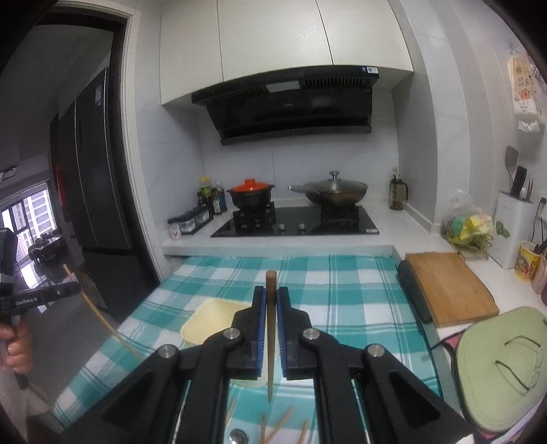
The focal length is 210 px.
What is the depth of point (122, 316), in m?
1.31
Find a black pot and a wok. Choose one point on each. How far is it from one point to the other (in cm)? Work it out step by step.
Black pot: pixel (259, 198), depth ≈ 100.1 cm
Wok: pixel (335, 191), depth ≈ 82.4 cm
Difference in the image plane ≈ 32.0 cm
Depth difference = 100.1 − 82.4 = 17.7 cm
Total distance = √(difference in the image plane² + depth difference²) = √(32.0² + 17.7²) = 36.6 cm
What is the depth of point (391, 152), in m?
1.01
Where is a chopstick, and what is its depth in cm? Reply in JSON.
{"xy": [289, 412], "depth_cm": 27.3}
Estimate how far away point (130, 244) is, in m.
0.91
